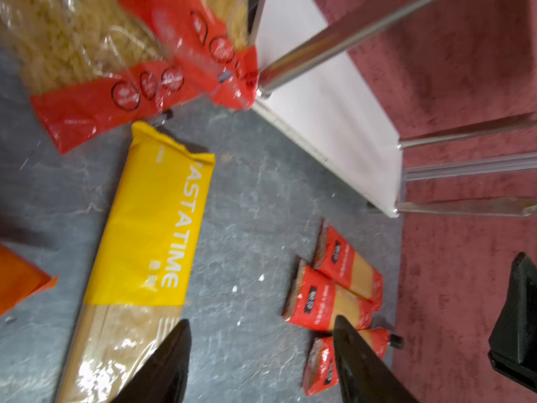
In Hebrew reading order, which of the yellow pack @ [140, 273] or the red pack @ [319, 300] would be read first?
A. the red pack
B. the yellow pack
A
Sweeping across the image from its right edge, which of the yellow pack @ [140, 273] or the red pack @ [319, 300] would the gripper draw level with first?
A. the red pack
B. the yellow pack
A
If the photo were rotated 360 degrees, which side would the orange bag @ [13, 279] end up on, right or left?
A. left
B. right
A
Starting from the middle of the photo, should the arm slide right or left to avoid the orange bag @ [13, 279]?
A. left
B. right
B
